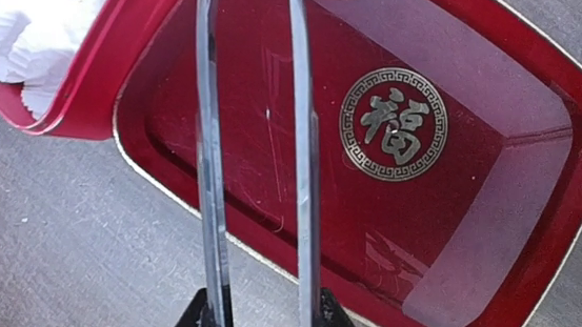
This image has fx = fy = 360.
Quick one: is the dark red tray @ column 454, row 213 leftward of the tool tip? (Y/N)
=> N
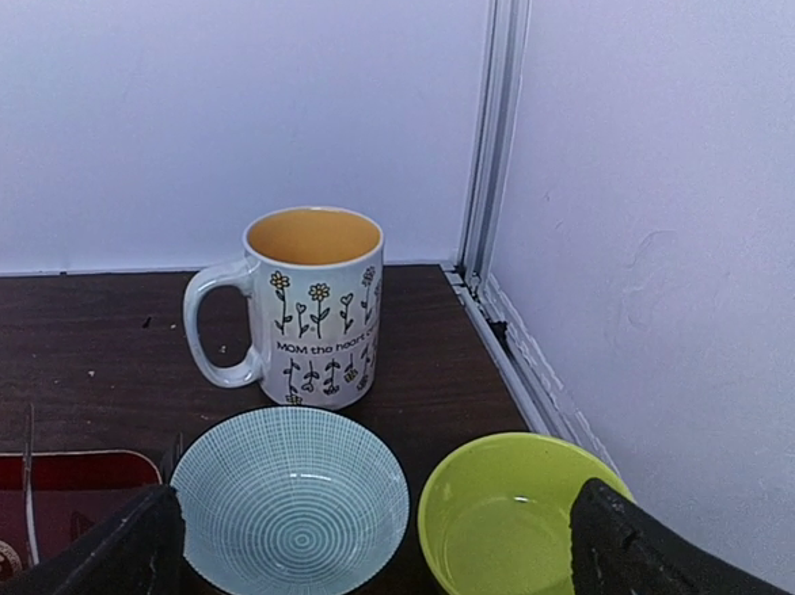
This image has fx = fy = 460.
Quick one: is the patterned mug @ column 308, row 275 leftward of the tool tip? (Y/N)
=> Y
